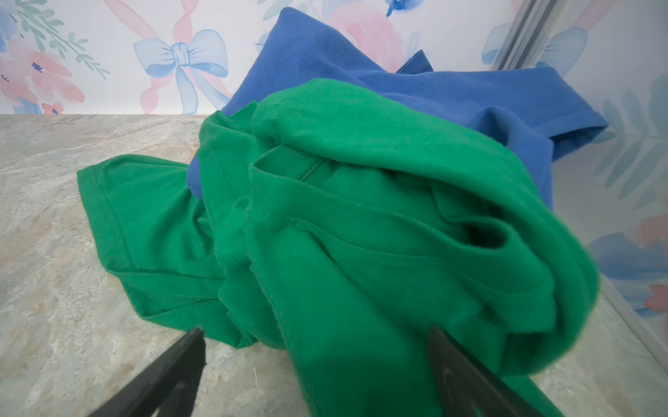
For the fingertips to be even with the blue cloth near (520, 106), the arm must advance 19.3 centimetres.
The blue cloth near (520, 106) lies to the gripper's right.
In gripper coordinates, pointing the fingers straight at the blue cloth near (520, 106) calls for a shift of 21.1 centimetres right and 6.7 centimetres up.
